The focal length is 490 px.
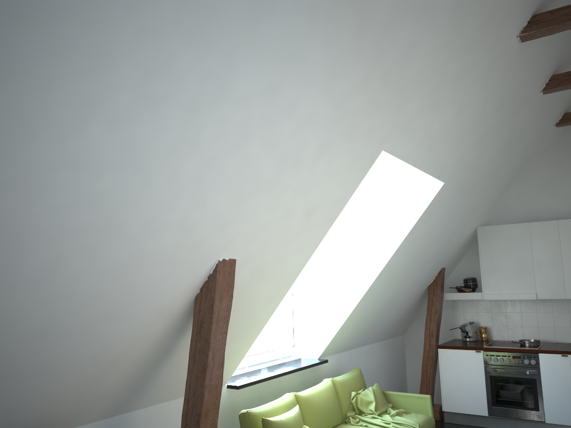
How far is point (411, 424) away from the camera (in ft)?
14.3

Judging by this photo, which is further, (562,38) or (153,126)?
(562,38)

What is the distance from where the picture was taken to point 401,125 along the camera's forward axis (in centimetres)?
329

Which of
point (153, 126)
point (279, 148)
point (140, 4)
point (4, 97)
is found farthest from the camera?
point (279, 148)

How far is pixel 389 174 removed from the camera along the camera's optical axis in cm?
408

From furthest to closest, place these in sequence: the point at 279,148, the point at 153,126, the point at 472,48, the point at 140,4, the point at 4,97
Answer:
the point at 472,48
the point at 279,148
the point at 153,126
the point at 140,4
the point at 4,97

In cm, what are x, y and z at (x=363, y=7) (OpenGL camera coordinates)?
(37, 98, -234)

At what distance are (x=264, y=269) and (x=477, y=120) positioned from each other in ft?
7.53

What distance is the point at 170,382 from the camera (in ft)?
10.6

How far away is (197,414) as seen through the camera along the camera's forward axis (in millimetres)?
2727

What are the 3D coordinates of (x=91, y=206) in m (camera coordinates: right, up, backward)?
(-0.76, 0.03, -1.95)

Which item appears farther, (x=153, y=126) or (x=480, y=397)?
(x=480, y=397)

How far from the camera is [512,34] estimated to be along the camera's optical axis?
3611 millimetres

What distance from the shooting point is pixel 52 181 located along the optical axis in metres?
1.76

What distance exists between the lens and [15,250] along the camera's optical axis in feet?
6.00

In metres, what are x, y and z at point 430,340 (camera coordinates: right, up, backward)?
(1.83, -1.61, -6.26)

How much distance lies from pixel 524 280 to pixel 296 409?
354 cm

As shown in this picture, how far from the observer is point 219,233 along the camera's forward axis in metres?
2.62

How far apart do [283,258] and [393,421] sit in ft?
7.12

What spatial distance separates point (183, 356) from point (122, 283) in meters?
1.00

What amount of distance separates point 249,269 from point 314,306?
2211mm

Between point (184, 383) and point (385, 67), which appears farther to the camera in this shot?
point (184, 383)

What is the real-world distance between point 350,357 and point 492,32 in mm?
3720
